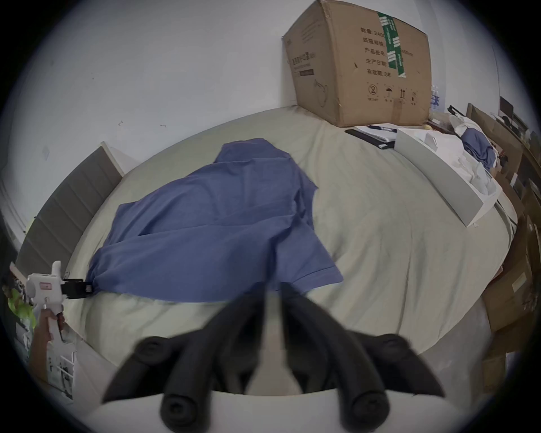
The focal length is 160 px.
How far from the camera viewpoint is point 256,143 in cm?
42.1

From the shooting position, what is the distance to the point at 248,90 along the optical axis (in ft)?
2.633

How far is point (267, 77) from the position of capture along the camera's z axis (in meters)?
0.752

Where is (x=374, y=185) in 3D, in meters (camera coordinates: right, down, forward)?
(0.193, -0.058, 0.254)

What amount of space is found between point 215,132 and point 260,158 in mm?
574

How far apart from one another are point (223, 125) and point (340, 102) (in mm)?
701

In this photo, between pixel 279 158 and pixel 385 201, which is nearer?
pixel 385 201

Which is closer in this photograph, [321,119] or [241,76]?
[321,119]

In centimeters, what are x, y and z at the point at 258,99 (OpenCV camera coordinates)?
(-7.7, -75.1, 85.5)

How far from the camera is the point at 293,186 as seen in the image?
11.31 inches

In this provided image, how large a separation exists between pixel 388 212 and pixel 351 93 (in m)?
0.452

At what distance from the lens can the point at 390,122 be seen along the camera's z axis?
1.477ft

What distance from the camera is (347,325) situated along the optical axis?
0.130m

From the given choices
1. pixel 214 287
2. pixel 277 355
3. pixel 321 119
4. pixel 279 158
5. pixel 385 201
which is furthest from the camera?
pixel 321 119

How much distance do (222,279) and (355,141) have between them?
456 mm

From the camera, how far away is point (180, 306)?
6.95 inches

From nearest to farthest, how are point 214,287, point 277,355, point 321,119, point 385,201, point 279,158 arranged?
1. point 277,355
2. point 214,287
3. point 385,201
4. point 279,158
5. point 321,119

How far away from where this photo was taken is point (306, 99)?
688 millimetres

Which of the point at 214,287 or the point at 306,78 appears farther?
the point at 306,78

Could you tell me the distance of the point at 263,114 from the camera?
0.812 metres

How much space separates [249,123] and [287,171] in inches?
22.31

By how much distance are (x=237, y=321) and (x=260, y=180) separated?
282 millimetres

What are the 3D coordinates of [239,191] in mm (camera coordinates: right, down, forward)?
(-60, -50, 310)
